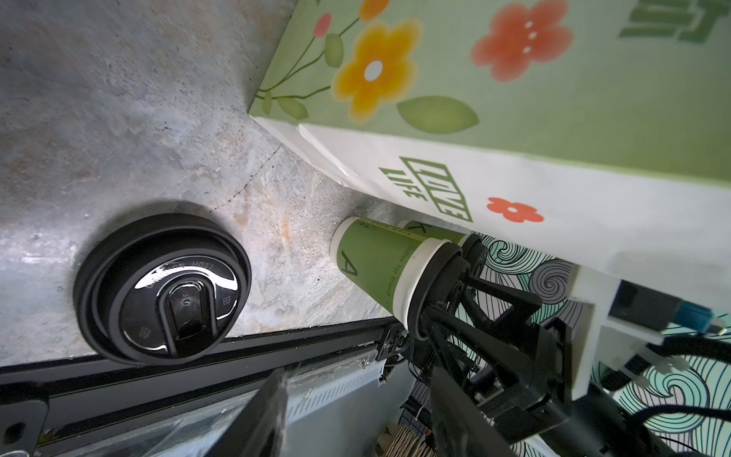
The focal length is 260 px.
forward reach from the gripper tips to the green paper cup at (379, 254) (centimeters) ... 14.3
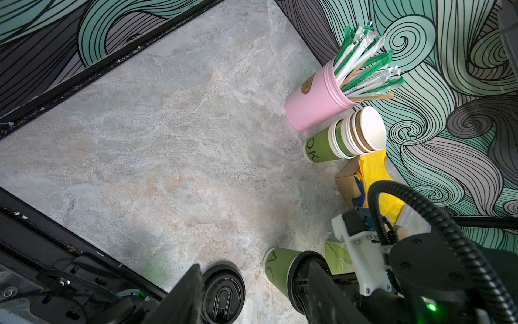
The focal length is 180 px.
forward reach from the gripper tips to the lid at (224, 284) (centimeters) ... 13.2
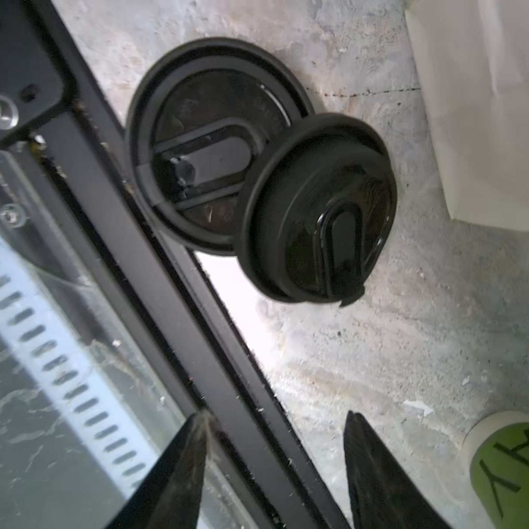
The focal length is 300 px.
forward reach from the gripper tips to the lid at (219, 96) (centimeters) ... 8.2
